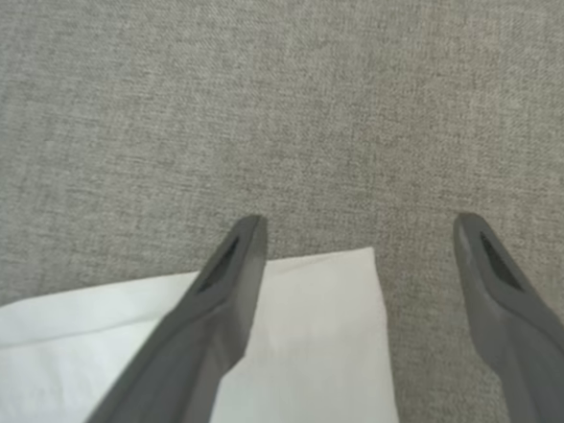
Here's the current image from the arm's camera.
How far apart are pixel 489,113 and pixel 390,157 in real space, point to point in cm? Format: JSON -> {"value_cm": 2.9}
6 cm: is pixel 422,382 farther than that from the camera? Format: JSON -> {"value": true}
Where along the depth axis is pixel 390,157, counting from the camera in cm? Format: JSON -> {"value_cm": 11.9}
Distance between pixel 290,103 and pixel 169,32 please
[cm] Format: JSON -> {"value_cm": 4.1}
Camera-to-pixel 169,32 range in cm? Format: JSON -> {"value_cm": 13.7}
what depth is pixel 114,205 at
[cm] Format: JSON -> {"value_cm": 13.1}
